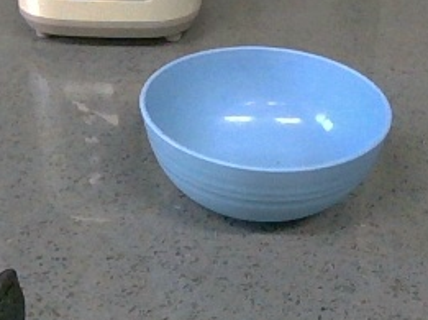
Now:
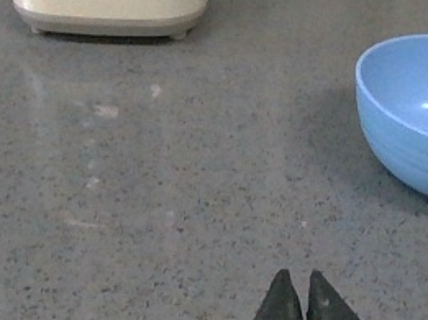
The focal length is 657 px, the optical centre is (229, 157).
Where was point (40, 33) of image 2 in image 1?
[44, 36]
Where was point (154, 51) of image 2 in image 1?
[152, 52]
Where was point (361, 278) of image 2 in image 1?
[341, 245]
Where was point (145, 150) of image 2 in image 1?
[144, 138]
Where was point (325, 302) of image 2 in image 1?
on the gripper
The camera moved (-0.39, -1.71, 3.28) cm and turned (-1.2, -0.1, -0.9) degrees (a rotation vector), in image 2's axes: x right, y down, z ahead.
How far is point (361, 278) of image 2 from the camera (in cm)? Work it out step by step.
Same point in image 1: (341, 245)
Lens distortion: small
Corrected for the turn = (341, 245) rotated by (1.2, 0.1, 0.9) degrees = (341, 233)
Parallax in y = 233 − 278 = -45 px
Pixels from centre = 233 − 157 = 76 px
Depth = (focal length × move down − pixels from centre × move ahead) / parallax = (657 × (-1.71) − 76 × 3.28) / (-45) = (-1123.47 − 249.28) / (-45) = -1372.75 / (-45) = 30.5 cm
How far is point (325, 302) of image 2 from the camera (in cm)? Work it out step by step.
Same point in image 1: it moves with the camera, so can't triangulate
Depth by eye ≈ 9.0 cm
